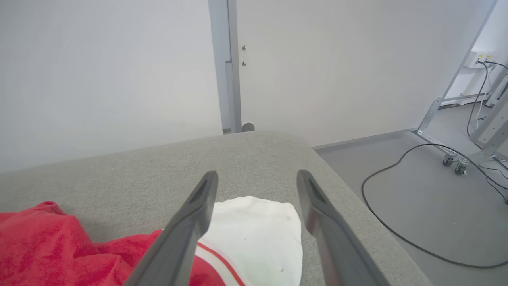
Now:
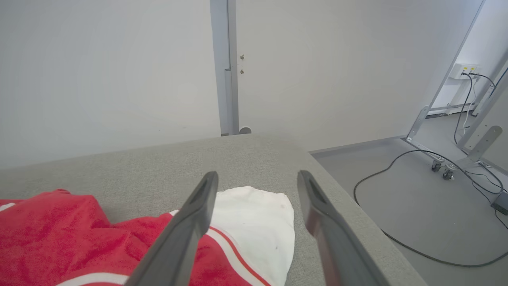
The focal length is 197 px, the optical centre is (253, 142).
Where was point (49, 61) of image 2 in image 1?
[36, 58]
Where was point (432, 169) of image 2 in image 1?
[444, 164]
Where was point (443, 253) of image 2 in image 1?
[454, 253]
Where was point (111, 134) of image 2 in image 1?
[107, 133]
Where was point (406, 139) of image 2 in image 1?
[417, 132]
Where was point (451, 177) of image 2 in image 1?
[463, 172]
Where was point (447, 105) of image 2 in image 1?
[460, 95]
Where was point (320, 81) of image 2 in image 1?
[328, 73]
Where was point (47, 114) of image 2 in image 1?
[39, 114]
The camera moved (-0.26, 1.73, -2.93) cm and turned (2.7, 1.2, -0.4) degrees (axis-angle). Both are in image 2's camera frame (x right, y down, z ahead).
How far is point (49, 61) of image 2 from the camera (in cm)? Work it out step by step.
Same point in image 1: (36, 58)
Lens distortion: too large to triangulate
Depth ≈ 35.5 cm
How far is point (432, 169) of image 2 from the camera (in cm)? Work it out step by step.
Same point in image 1: (444, 164)
Lens distortion: too large to triangulate
Depth ≈ 87.5 cm
